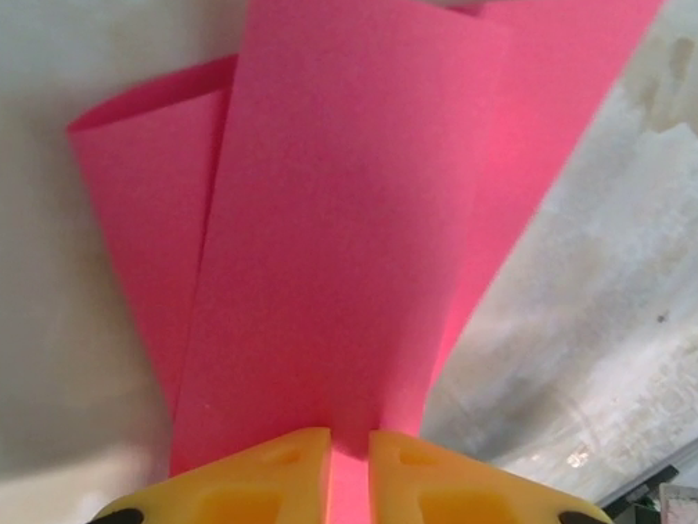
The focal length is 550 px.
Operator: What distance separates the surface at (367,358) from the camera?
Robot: 90 mm
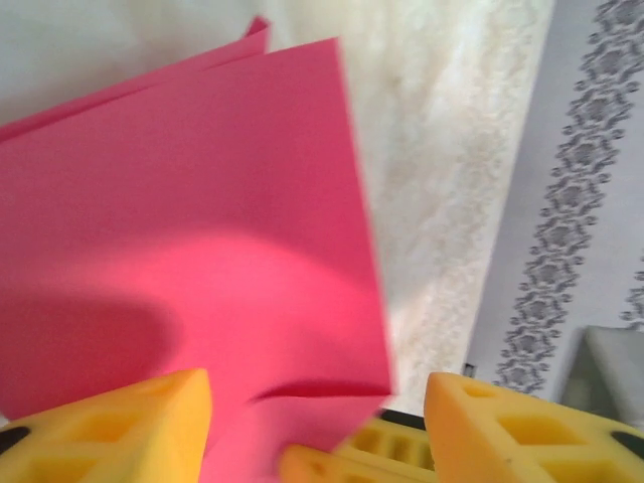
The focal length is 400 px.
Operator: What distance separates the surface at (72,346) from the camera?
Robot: 90 mm
